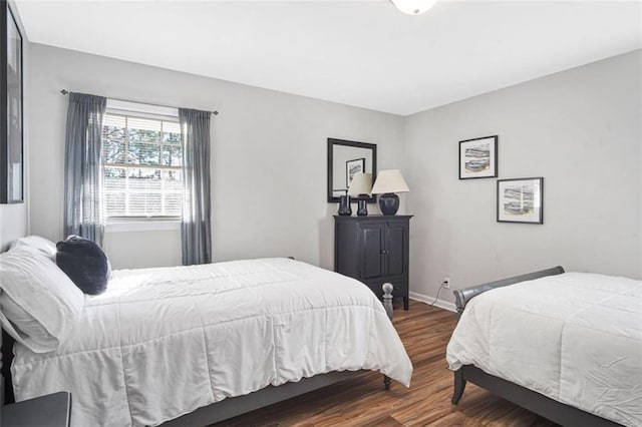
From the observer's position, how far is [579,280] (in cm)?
254

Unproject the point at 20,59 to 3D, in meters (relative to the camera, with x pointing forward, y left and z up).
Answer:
(2.20, 1.88, 0.96)

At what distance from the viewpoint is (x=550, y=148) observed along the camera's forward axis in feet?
11.0

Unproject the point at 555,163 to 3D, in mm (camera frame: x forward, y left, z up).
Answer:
(3305, -2201, 467)

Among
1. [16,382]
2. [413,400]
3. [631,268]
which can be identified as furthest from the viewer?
[631,268]

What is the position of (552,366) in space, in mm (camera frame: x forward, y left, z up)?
(1759, -1156, -765)

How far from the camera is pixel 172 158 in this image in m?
3.34

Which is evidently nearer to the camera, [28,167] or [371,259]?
[28,167]

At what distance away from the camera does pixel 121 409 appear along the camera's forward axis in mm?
1599

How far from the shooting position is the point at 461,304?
2279 mm

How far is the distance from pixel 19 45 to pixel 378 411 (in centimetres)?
316

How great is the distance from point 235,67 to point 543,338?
3120 mm

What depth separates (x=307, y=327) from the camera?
6.88ft

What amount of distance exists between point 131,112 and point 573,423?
12.4ft

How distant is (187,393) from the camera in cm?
174

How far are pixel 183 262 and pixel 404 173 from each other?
3150 millimetres

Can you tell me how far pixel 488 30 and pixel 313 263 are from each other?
9.24ft

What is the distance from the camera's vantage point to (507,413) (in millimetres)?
2188

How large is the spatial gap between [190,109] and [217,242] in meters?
1.30

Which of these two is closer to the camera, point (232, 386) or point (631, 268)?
point (232, 386)

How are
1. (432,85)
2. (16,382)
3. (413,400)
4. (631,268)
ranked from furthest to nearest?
(432,85), (631,268), (413,400), (16,382)

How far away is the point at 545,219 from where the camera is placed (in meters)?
3.38

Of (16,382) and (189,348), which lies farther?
(189,348)
